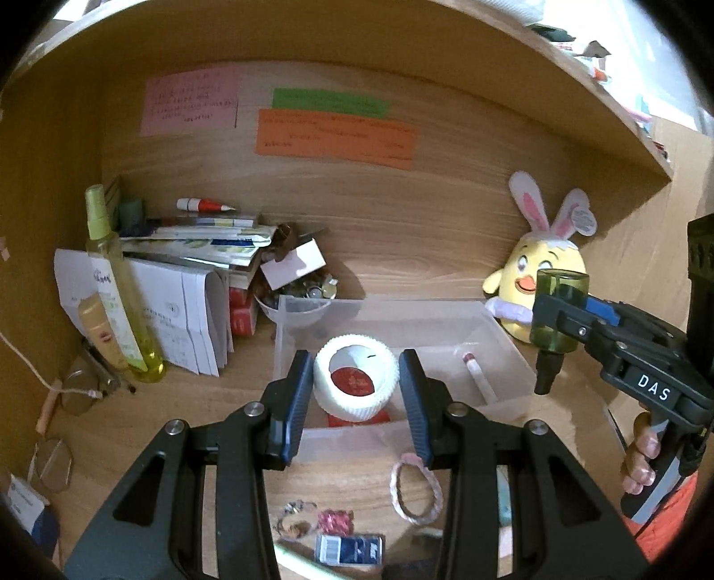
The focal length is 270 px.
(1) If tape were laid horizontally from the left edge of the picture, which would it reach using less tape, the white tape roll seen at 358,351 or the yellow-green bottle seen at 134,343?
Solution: the yellow-green bottle
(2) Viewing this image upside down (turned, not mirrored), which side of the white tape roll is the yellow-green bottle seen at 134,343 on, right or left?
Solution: right
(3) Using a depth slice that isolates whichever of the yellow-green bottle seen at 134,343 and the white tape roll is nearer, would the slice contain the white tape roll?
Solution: yes
